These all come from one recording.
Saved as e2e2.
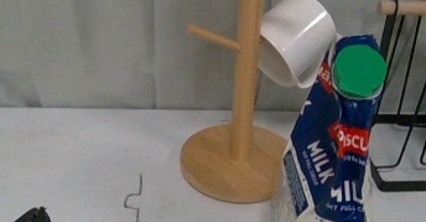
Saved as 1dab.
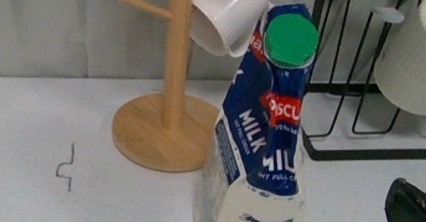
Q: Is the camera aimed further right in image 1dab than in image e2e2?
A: yes
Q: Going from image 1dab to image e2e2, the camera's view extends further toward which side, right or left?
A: left
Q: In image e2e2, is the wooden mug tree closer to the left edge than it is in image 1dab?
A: no
